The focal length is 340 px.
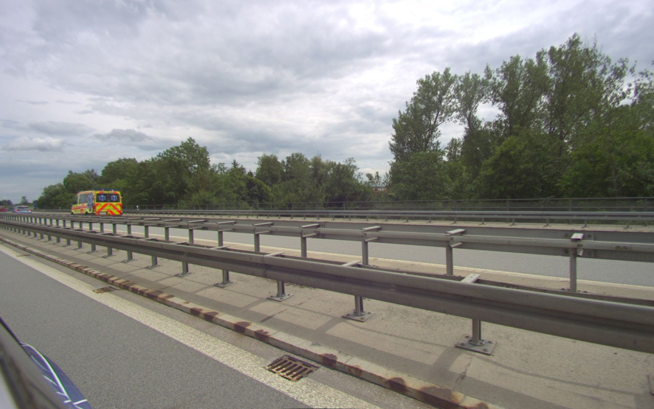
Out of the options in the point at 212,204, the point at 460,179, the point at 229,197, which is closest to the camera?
the point at 460,179

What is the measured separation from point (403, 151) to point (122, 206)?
40.6 metres

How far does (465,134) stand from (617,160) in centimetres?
2900

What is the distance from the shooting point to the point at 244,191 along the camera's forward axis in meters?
67.2

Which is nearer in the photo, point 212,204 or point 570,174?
point 570,174

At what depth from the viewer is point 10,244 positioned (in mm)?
14030

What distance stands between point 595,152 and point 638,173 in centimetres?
388

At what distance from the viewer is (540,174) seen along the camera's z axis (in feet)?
106

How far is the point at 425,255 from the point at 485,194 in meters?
32.3

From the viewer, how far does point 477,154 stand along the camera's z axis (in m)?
52.8

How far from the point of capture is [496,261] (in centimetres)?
625

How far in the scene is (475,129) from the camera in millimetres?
54622

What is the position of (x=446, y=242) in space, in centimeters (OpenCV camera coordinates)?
(179, 55, 490)

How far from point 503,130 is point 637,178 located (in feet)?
88.7

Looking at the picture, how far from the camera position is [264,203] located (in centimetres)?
7364

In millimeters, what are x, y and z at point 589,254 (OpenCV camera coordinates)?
(2795, 519, 3551)

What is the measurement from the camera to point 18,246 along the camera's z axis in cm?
1303

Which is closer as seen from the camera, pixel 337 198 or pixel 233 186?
pixel 233 186

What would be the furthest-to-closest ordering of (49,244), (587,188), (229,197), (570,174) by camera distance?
(229,197)
(570,174)
(587,188)
(49,244)

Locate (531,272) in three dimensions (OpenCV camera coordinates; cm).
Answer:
(313, 100, 507)

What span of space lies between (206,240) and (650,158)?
3410 cm

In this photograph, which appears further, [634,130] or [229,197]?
[229,197]

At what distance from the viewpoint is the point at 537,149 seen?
3264 cm
